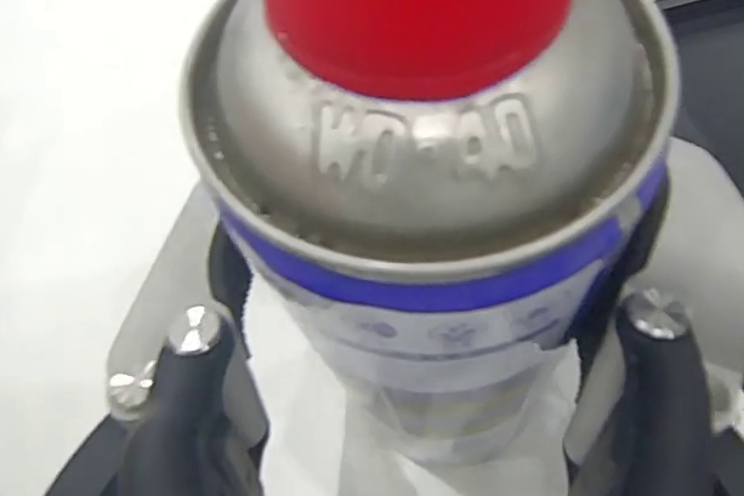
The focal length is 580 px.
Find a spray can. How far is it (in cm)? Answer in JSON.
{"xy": [433, 100], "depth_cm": 6.6}
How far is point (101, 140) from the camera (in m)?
0.274
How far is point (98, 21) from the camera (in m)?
0.322
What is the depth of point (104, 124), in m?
0.280
